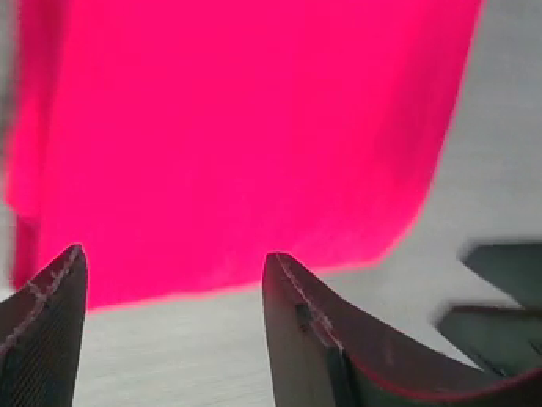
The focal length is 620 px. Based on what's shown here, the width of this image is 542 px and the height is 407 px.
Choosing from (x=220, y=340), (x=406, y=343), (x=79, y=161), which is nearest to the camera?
(x=406, y=343)

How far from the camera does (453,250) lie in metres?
0.461

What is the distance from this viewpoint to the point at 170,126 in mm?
263

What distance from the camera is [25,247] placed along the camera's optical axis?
0.271 meters

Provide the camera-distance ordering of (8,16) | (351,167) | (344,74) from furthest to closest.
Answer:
(351,167)
(344,74)
(8,16)

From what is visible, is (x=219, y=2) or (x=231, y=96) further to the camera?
(x=231, y=96)

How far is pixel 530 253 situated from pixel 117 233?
7.56 inches

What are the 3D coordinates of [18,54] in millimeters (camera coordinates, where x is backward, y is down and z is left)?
(-231, -59, 99)

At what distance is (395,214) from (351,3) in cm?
12.9

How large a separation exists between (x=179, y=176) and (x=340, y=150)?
0.293ft

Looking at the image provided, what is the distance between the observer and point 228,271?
1.047 feet

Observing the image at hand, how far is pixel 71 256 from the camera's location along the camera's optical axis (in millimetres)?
132

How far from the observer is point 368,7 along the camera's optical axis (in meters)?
0.294

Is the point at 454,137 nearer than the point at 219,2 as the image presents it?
No

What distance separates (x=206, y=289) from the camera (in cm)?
31.8

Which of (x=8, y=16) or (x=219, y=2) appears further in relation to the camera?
(x=219, y=2)

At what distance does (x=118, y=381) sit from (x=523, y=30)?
0.319 meters

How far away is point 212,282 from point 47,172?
109 mm

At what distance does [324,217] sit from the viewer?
0.336 m

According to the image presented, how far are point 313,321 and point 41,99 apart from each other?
0.176m

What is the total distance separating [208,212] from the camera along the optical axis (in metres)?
0.295

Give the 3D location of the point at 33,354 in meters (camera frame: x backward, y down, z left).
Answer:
(-0.090, 0.023, 0.036)

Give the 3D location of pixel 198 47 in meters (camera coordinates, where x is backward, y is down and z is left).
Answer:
(-0.255, -0.065, 0.030)
